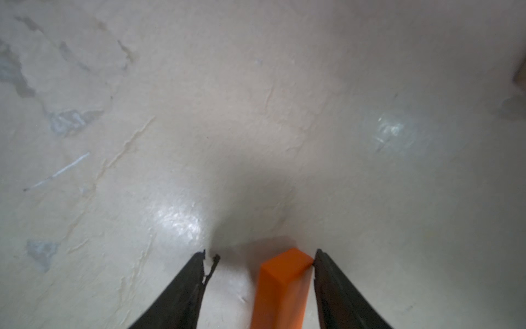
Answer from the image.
> left or right of the gripper, the orange block seen at (x=285, y=273)? Reply in plain English.
My answer: right.
